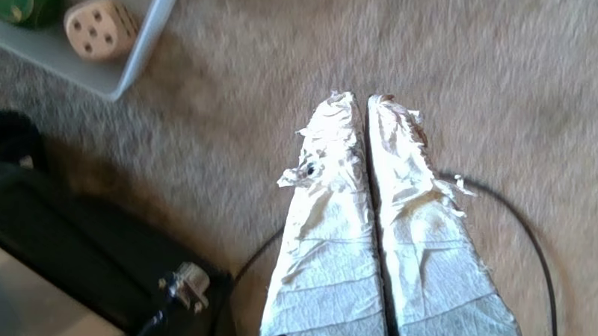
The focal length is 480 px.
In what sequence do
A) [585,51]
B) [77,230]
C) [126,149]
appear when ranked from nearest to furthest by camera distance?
[77,230]
[585,51]
[126,149]

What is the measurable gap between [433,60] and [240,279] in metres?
0.337

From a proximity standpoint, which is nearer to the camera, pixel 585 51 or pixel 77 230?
pixel 77 230

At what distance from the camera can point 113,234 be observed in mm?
391

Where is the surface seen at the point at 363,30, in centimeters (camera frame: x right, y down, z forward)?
(6.7, -14.2, 48.9)

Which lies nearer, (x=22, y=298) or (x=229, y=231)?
(x=22, y=298)

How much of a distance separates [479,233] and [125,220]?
397 millimetres

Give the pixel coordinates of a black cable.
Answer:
[551,294]

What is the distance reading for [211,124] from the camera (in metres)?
0.532

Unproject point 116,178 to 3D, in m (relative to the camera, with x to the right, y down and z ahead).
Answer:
(-0.207, 0.011, 0.560)

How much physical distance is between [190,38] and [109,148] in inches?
6.18

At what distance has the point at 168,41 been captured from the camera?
506 millimetres

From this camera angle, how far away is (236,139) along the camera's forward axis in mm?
536

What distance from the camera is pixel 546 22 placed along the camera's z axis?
47.5 cm

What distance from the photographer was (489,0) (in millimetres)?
472

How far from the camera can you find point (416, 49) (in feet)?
1.615

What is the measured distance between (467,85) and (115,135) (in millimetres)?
387

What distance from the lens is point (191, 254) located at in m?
0.530
